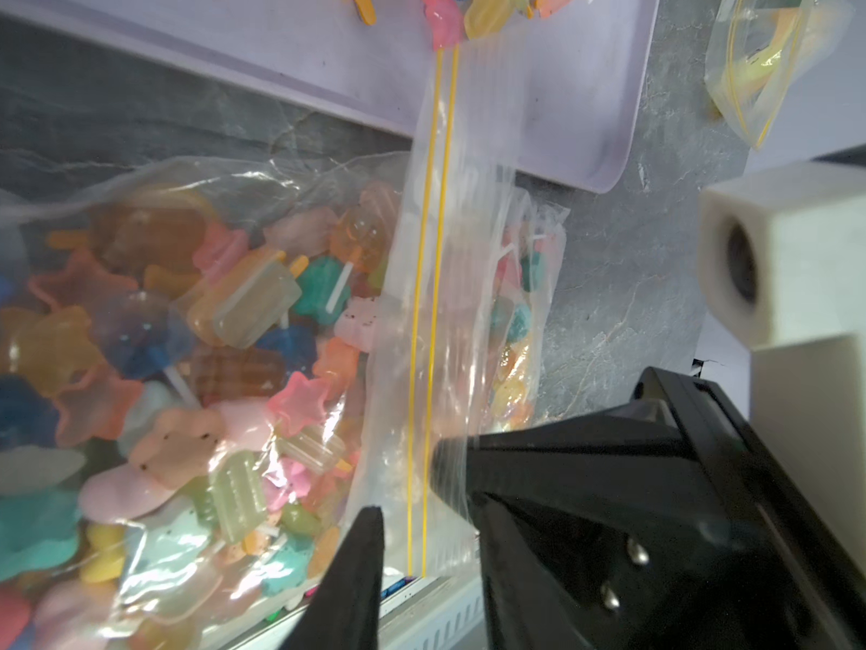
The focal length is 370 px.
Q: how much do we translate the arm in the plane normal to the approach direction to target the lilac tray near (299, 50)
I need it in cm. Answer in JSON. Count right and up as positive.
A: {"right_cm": -4.0, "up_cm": 10.8}
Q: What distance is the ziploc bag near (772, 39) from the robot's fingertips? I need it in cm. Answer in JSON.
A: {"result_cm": 43.6}
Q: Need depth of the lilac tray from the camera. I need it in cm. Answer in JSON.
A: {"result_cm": 11.8}
